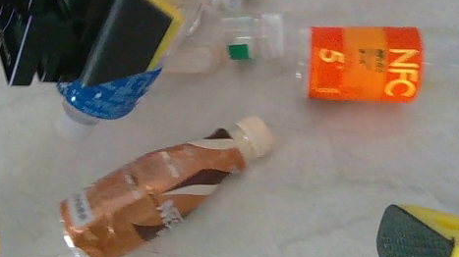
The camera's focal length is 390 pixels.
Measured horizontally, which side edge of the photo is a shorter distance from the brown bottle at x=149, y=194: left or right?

Left.

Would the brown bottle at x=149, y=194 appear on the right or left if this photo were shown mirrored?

Right.

